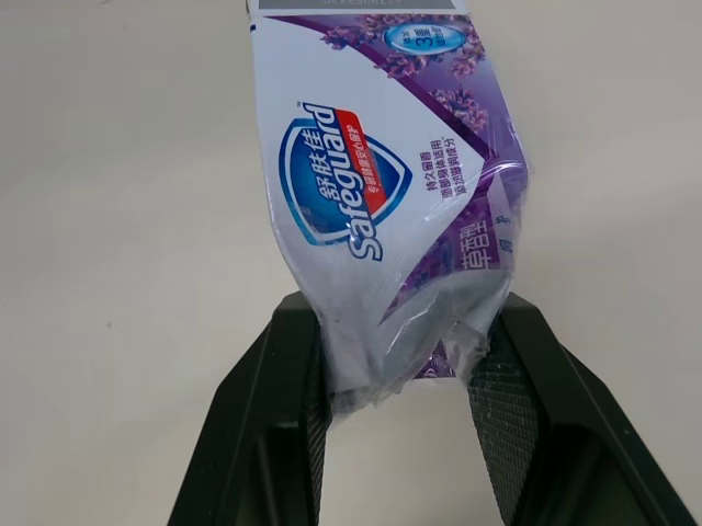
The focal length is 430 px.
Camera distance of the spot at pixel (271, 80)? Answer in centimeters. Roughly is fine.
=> 9cm
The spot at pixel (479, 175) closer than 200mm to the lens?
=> yes
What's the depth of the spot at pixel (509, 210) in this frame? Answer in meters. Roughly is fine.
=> 0.08m
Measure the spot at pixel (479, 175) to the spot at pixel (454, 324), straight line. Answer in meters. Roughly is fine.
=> 0.03m
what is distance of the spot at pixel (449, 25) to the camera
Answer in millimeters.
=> 105mm
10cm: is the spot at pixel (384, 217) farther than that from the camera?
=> no
